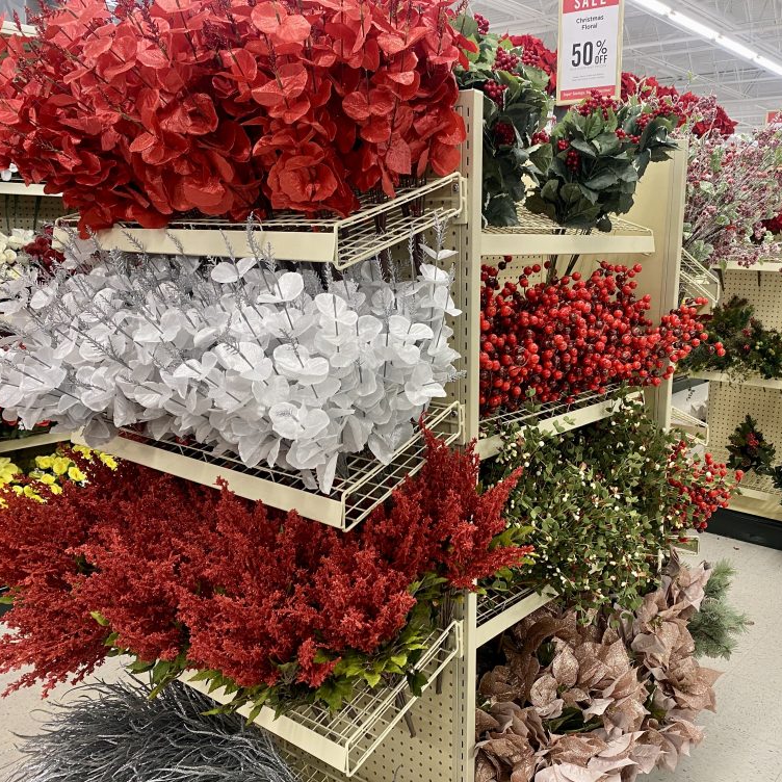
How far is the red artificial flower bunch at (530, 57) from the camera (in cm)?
187.1
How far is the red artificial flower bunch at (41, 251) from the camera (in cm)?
168.1
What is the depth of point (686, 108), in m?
2.230
